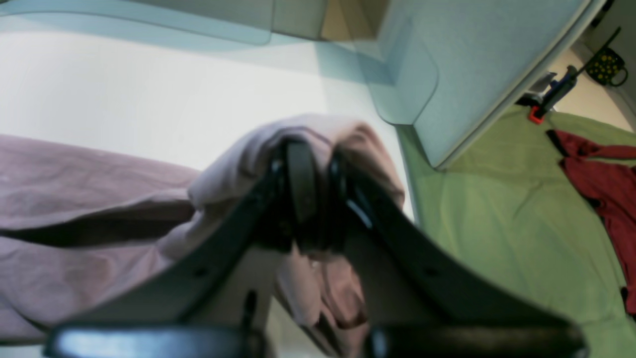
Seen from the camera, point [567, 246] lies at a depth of 418 mm.
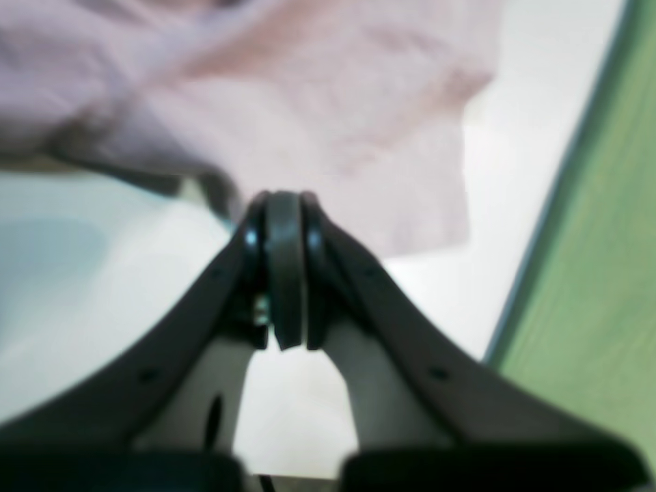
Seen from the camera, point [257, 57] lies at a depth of 153 mm.
